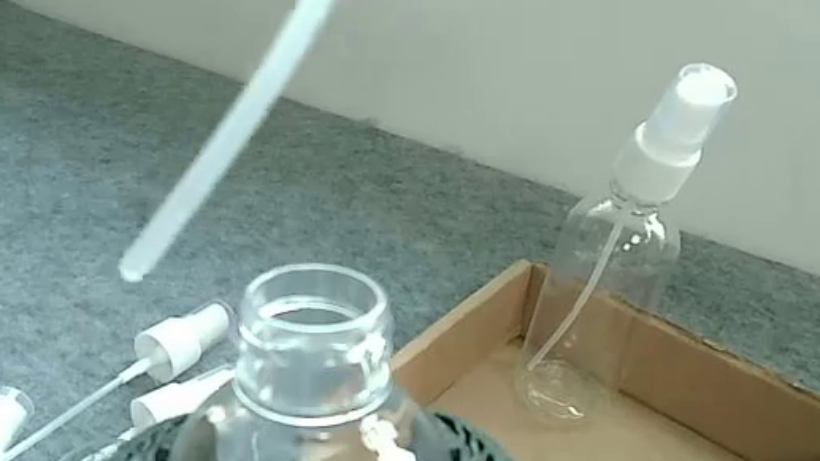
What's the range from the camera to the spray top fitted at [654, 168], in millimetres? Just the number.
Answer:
229
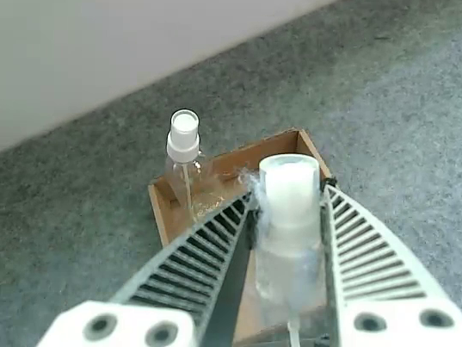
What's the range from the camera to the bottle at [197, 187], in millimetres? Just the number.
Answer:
327
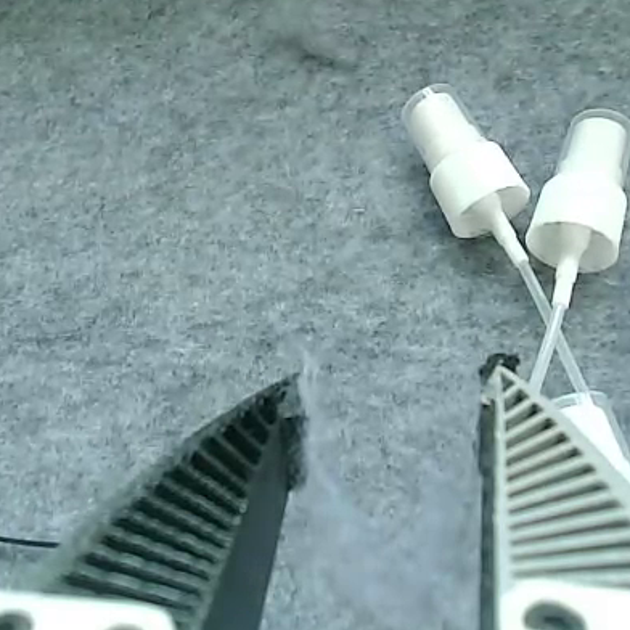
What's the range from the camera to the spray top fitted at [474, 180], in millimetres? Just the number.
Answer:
190
